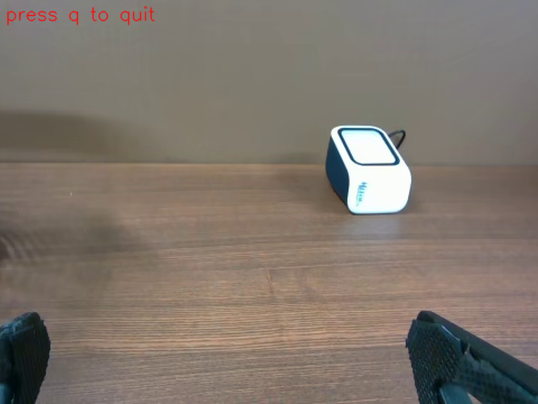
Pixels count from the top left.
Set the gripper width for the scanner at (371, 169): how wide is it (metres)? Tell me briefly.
Width-wise, the scanner at (371, 169) comes in at 0.116 metres.
